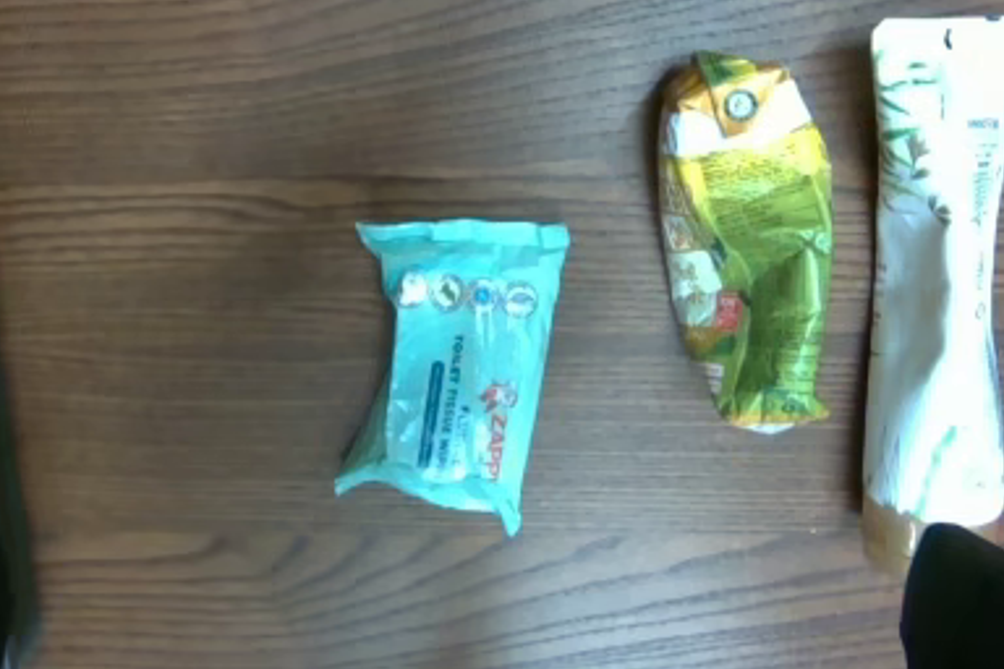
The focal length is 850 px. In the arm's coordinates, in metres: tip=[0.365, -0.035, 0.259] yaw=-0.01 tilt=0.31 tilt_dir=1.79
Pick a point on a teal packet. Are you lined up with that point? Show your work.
Teal packet: pixel (471, 270)
Spot straight below the gripper: (483, 262)
Error right in the picture ≈ -0.005 m
Error up in the picture ≈ -0.003 m
Picture right, in the arm's axes = (cos(yaw), sin(yaw)) = (cos(-0.01), sin(-0.01)) = (1.000, -0.010)
Picture up, in the arm's axes = (-sin(yaw), cos(yaw)) = (0.010, 1.000)
Move = error right * picture right + error up * picture up = -0.005 * (1.000, -0.010) + (-0.003) * (0.010, 1.000) = (-0.005, -0.003) m
Goal = tip + move = (0.365, -0.035) + (-0.005, -0.003) = (0.360, -0.038) m
Length of the move = sqrt((-0.005)^2 + (-0.003)^2) = 0.006 m
Lined up (within 0.02 m)? 0.006 < 0.02, so yes
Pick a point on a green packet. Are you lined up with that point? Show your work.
Green packet: pixel (743, 155)
Spot straight below the gripper: (483, 262)
Error right in the picture ≈ 0.090 m
Error up in the picture ≈ 0.045 m
Picture right, in the arm's axes = (cos(yaw), sin(yaw)) = (cos(-0.01), sin(-0.01)) = (1.000, -0.010)
Picture up, in the arm's axes = (-sin(yaw), cos(yaw)) = (0.010, 1.000)
Move = error right * picture right + error up * picture up = 0.090 * (1.000, -0.010) + 0.045 * (0.010, 1.000) = (0.090, 0.044) m
Goal = tip + move = (0.365, -0.035) + (0.090, 0.044) = (0.455, 0.009) m
Length of the move = sqrt(0.090^2 + 0.044^2) = 0.100 m
Lined up (within 0.02 m)? 0.100 >= 0.02, so no
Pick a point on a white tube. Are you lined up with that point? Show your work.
White tube: pixel (937, 476)
Spot straight below the gripper: (483, 262)
Error right in the picture ≈ 0.169 m
Error up in the picture ≈ -0.071 m
Picture right, in the arm's axes = (cos(yaw), sin(yaw)) = (cos(-0.01), sin(-0.01)) = (1.000, -0.010)
Picture up, in the arm's axes = (-sin(yaw), cos(yaw)) = (0.010, 1.000)
Move = error right * picture right + error up * picture up = 0.169 * (1.000, -0.010) + (-0.071) * (0.010, 1.000) = (0.168, -0.073) m
Goal = tip + move = (0.365, -0.035) + (0.168, -0.073) = (0.533, -0.108) m
Length of the move = sqrt(0.168^2 + (-0.073)^2) = 0.183 m
Lined up (within 0.02 m)? 0.183 >= 0.02, so no
